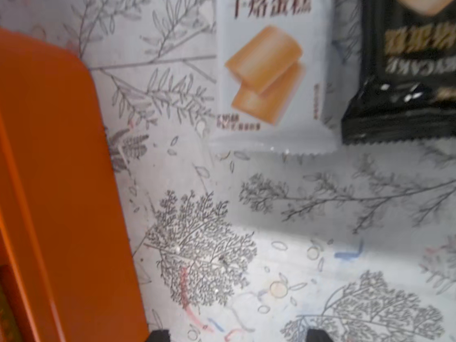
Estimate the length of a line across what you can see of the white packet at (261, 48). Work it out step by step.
Physical size ≈ 4.2 cm
Opposite edges: (217, 49), (328, 47)
Apparent size = √((328 - 217)² + (49 - 47)²) = 111 px
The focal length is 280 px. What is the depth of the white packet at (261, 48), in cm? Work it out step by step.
Distance from the camera = focal length · physical size / apparent size = 280 · 4.2 / 111 = 10.6 cm
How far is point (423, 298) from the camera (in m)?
0.13
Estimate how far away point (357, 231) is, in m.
0.13
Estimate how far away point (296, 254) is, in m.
0.14
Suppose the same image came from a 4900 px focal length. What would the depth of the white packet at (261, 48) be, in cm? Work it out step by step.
Distance from the camera = focal length · physical size / apparent size = 4900 · 4.2 / 111 = 185.4 cm
